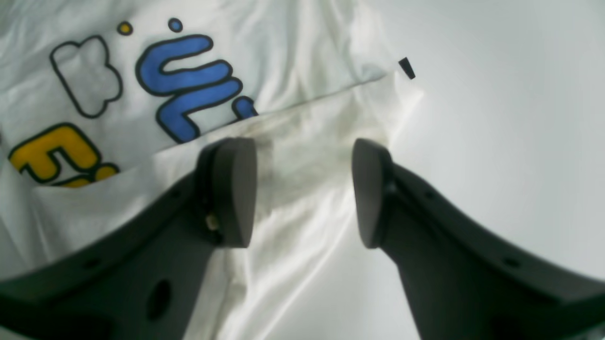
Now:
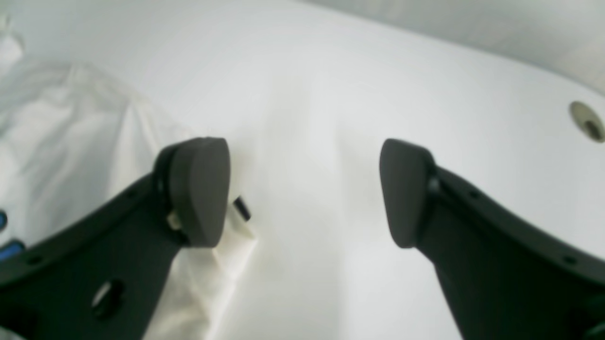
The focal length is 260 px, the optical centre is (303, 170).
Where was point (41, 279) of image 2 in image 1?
on the gripper
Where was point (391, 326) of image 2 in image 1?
[518, 187]
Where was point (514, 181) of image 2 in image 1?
out of view
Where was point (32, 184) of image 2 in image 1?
[226, 17]
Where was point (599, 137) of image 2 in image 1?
out of view
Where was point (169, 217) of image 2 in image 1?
on the gripper
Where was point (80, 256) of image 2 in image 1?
on the gripper
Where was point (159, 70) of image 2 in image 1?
out of view
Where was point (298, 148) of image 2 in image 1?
[451, 23]
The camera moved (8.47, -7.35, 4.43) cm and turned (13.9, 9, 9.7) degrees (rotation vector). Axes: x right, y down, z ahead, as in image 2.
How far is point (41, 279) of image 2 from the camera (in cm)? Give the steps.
Same point in image 1: it moves with the camera, so can't triangulate
Depth ≈ 4.5 cm
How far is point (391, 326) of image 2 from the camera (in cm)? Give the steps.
Same point in image 1: (518, 187)
Lens distortion: small
Without the rotation = (518, 187) rotated by (-13.9, -9, -9.7) degrees = (466, 216)
Parallax in y = 216 − 326 = -110 px
Pixels from centre = 216 − 170 = 46 px
Depth = (focal length × move down − pixels from centre × move ahead) ÷ parallax = (260 × (-7.35) − 46 × 4.43) ÷ (-110) = (-1911 − 203.78) ÷ (-110) = -2114.78 ÷ (-110) = 19.2 cm
